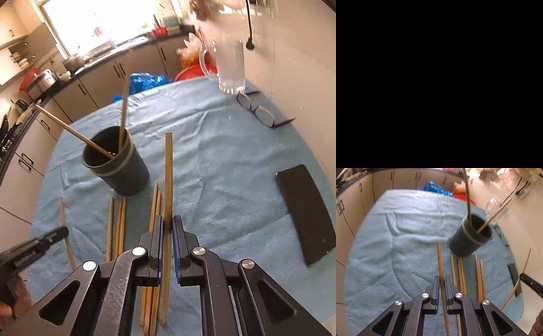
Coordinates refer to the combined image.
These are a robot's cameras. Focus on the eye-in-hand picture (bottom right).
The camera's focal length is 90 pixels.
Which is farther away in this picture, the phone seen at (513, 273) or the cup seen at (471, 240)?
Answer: My answer is the phone.
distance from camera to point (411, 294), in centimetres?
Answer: Depth: 16 centimetres.
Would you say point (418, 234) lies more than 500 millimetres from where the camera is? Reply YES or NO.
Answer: NO
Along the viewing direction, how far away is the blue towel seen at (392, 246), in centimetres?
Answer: Roughly 20 centimetres from the viewpoint.
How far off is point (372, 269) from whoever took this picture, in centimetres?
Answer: I'd say 15 centimetres.
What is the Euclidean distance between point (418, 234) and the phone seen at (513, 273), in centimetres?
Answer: It comes to 42 centimetres.
